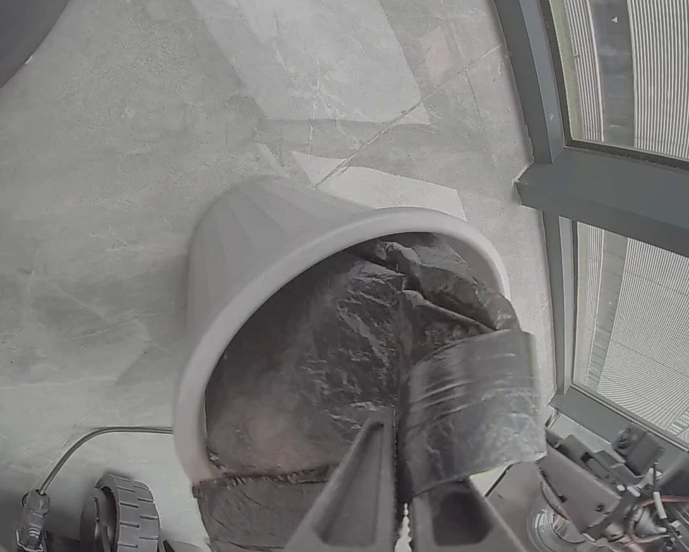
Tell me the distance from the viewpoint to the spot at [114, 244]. 29.2 cm
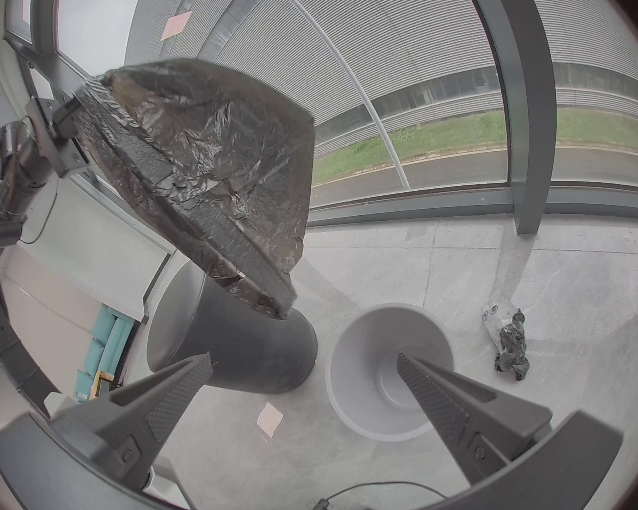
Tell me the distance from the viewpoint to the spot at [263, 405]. 61.3 cm
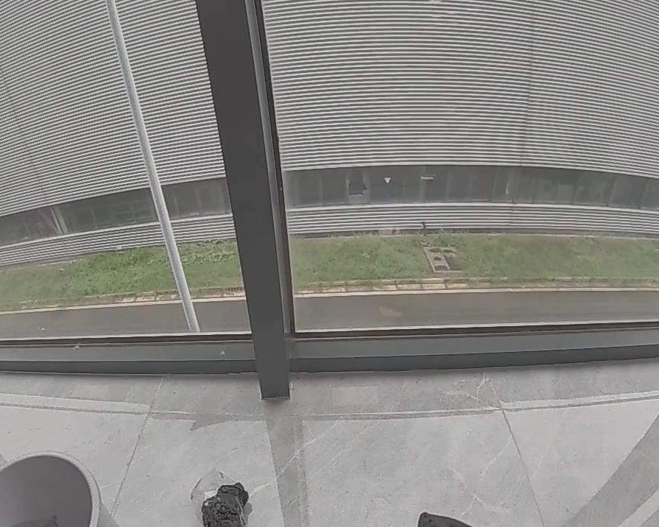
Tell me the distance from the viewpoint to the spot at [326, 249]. 81.4 cm
